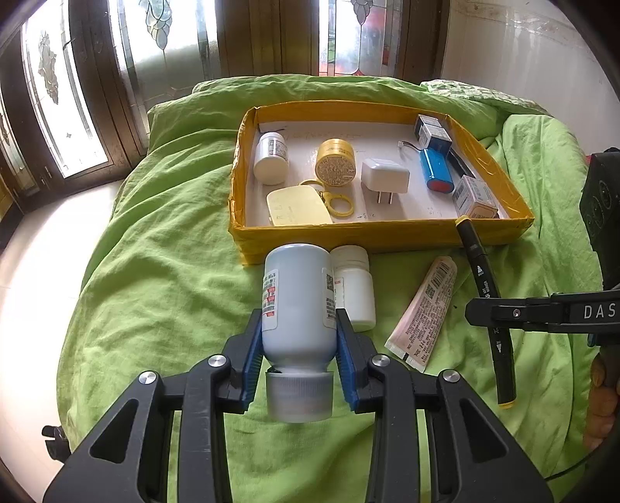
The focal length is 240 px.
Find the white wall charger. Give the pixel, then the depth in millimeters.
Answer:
(385,179), 195 millimeters

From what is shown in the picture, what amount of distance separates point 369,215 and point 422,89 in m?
0.474

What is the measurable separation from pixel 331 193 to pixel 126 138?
1299 millimetres

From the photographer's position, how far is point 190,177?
23.6cm

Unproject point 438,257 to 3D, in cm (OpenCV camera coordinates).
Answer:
(11.7, 0.3, 17.6)

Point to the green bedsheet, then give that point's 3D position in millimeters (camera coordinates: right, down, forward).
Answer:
(155, 271), at (-111, 13, 162)

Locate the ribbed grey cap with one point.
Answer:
(300, 398)

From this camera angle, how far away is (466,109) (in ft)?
0.935

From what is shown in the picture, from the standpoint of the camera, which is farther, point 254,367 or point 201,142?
point 201,142

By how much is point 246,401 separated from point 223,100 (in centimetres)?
36.7

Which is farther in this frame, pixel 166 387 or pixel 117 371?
pixel 117 371

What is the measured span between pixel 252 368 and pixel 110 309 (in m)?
0.151

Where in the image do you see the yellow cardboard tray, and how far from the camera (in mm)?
(349, 236), 162 mm

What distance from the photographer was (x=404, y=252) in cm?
18.7

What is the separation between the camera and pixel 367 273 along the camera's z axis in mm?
159

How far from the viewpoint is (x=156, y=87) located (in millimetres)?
760

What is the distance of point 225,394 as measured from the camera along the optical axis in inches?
2.60

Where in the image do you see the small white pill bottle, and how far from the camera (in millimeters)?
(354, 286), 150 millimeters

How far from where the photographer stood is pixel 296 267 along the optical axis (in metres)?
0.101

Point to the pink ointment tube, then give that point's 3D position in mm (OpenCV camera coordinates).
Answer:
(422,314), at (88, 43, 150)

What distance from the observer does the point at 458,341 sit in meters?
0.147

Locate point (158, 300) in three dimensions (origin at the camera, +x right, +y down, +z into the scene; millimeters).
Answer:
(-102, 33, 150)

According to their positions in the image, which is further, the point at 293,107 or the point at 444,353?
the point at 293,107
